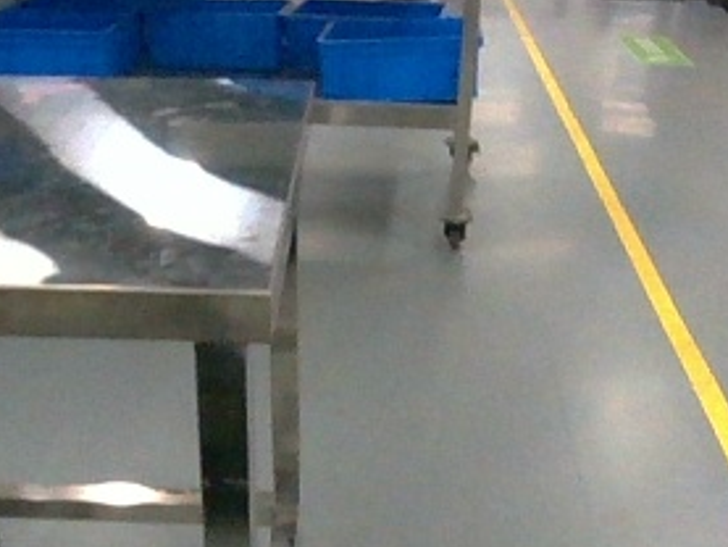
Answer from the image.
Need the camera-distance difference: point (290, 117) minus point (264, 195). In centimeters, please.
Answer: 24.0
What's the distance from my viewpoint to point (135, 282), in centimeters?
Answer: 72.0
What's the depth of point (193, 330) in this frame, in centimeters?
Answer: 71.7
